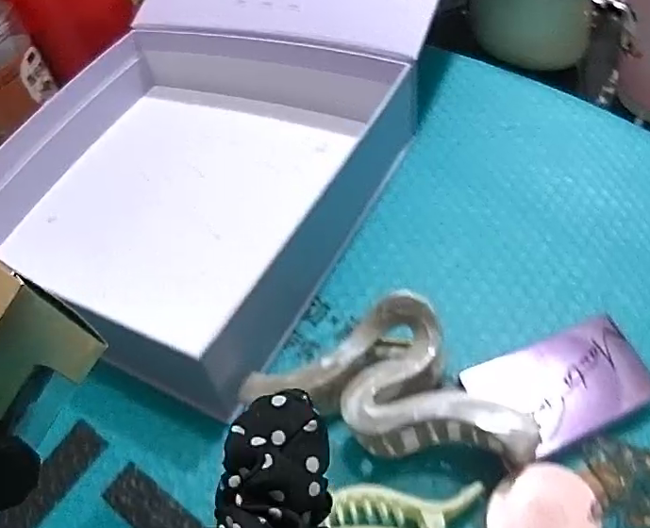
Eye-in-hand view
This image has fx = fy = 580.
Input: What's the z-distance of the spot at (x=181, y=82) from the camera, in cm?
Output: 42.8 cm
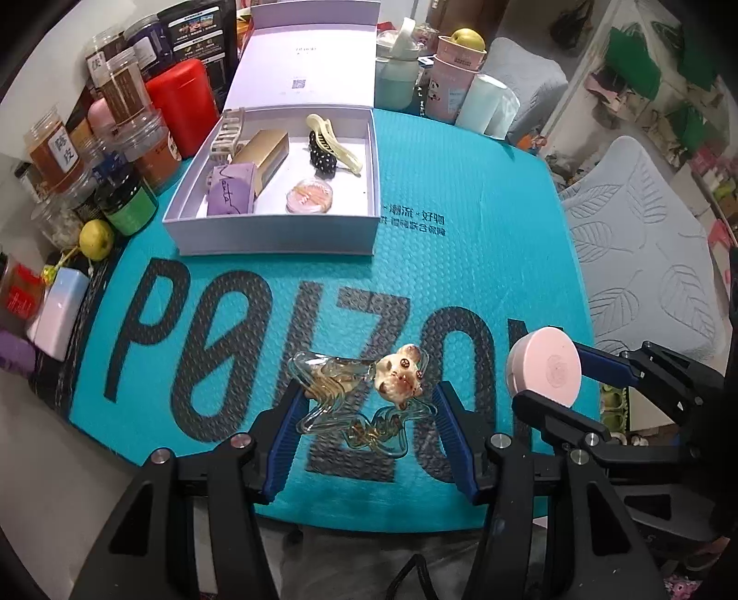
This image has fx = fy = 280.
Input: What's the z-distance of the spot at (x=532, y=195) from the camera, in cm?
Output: 37.2 cm
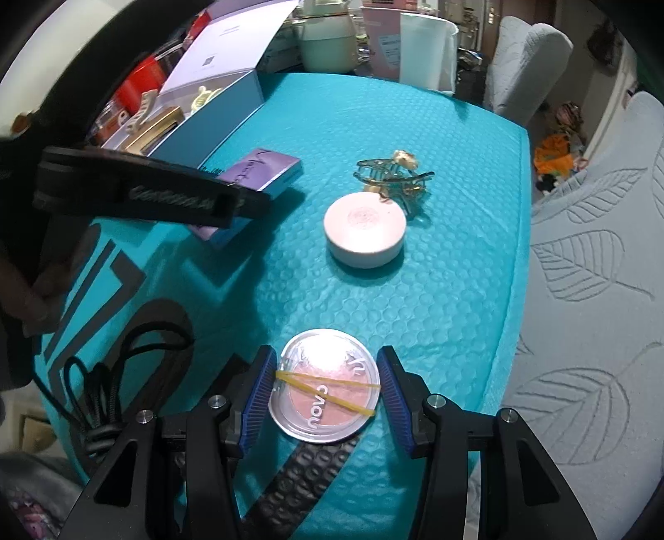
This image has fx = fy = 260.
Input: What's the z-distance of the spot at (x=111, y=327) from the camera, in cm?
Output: 15.9 cm
